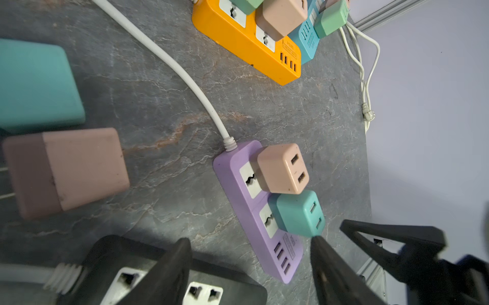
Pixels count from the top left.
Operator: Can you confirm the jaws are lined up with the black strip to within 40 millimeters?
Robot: no
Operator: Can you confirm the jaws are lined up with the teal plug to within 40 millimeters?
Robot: no
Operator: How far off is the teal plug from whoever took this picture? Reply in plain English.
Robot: Somewhere near 166 millimeters.
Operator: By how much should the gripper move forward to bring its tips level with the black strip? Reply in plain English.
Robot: Close to 13 millimeters.
